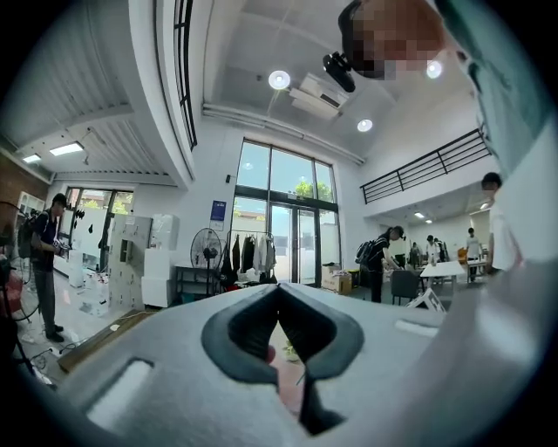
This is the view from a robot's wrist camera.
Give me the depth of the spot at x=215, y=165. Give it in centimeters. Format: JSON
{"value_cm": 281}
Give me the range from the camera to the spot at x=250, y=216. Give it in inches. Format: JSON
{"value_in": 126}
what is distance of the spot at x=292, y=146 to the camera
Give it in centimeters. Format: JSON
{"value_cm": 389}
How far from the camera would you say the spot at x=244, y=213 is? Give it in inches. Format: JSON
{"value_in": 125}
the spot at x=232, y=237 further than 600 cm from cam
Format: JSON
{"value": false}
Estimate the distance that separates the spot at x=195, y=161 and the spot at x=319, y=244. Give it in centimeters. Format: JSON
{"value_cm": 401}
